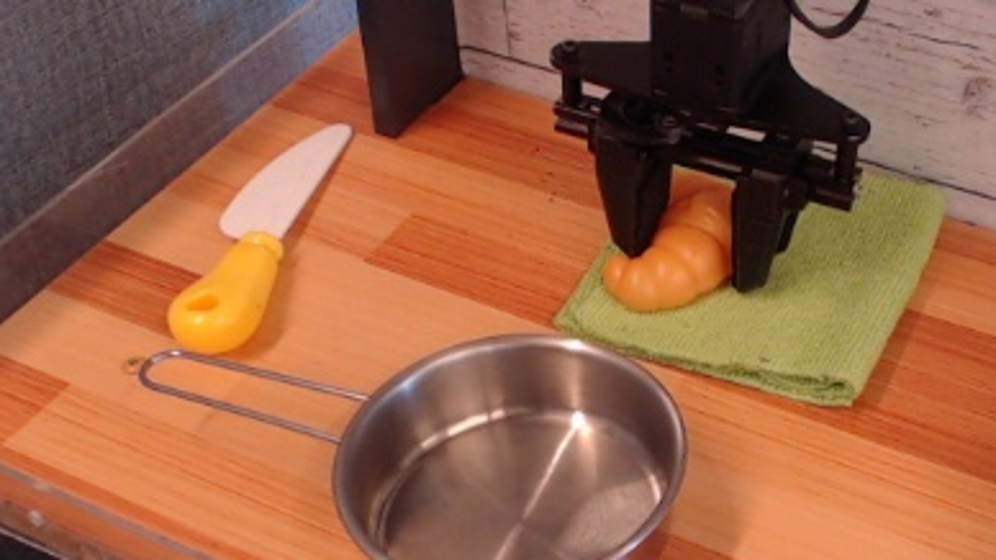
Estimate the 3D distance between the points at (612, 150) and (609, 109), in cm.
1.3
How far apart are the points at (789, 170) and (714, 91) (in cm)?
3.3
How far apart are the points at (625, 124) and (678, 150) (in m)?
0.019
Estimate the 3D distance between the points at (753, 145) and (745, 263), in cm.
3.8
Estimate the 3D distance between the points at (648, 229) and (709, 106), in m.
0.067
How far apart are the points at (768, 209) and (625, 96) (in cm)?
5.9
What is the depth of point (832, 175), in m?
0.473
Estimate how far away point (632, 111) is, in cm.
48.6
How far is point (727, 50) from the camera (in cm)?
44.7
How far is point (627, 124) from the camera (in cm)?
48.5
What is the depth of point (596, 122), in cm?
48.5
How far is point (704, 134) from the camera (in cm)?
48.7
